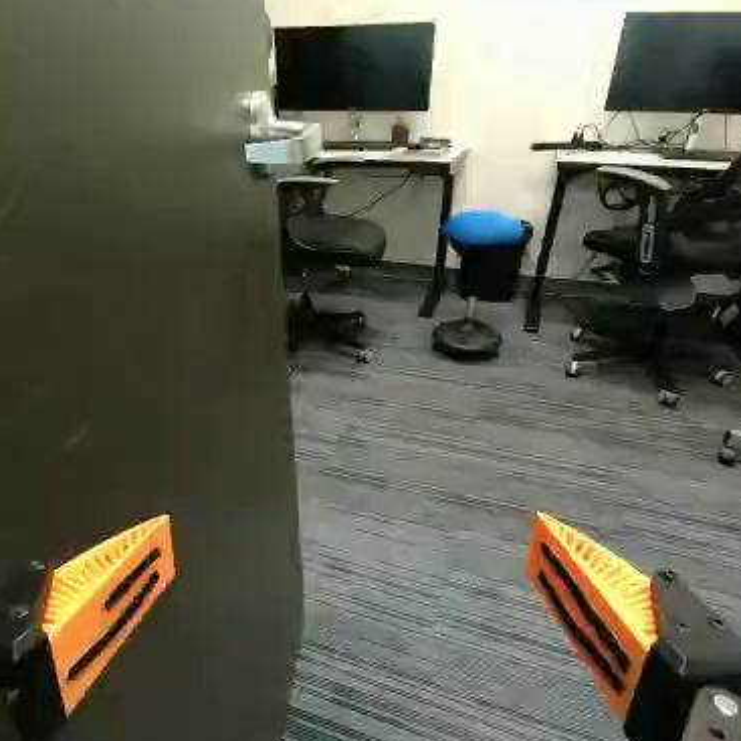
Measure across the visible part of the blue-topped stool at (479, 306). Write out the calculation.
Physical size ≈ 59.3 cm
Edges: (475, 358), (489, 213)
Size in the image = √((489 - 475)² + (358 - 213)²) = 146 px
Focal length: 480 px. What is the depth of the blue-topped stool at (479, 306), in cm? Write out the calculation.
Distance = focal length × physical size / size in the image = 480 × 59.3 / 146 = 195.0 cm
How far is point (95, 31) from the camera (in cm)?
25.0
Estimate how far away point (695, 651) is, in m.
0.113
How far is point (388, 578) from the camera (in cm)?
122.8
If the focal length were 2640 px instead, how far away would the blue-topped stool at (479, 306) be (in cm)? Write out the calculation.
Distance = focal length × physical size / size in the image = 2640 × 59.3 / 146 = 1072.3 cm
